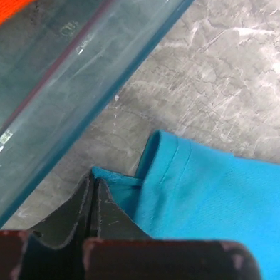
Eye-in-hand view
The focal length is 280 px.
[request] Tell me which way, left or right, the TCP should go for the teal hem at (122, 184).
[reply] Right
